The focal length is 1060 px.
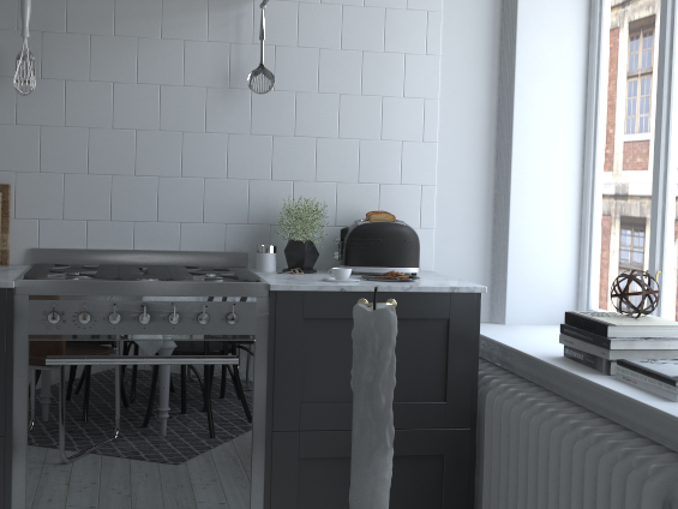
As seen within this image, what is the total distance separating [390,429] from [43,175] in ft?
11.1

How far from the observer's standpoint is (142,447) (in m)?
3.35

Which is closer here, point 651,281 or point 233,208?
point 651,281

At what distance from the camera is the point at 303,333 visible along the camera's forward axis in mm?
3434

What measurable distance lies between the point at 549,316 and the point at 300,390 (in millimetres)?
1207

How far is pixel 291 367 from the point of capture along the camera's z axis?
11.2 feet

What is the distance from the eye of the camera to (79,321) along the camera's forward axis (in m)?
3.28

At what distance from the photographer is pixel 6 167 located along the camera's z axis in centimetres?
380

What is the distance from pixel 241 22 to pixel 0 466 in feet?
5.82

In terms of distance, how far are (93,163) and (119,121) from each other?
0.59 feet

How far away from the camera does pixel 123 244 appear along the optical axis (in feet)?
12.8

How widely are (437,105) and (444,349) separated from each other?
106 cm

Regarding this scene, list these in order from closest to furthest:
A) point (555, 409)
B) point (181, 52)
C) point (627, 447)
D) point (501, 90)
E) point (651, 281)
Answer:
point (627, 447) → point (555, 409) → point (651, 281) → point (181, 52) → point (501, 90)

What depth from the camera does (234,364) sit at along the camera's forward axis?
3.39 m

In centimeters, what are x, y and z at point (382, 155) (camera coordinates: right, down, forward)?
(17, -38, 407)

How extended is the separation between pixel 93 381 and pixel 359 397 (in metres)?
2.79

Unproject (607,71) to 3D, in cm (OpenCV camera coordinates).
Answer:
(103, -70, 404)

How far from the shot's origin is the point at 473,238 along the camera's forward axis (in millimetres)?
4169

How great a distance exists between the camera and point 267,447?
3427 mm

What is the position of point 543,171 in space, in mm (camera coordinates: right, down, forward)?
(792, -324, 4115)

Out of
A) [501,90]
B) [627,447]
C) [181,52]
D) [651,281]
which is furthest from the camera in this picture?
[501,90]

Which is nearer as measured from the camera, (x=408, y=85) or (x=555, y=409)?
(x=555, y=409)

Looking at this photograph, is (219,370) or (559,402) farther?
(219,370)
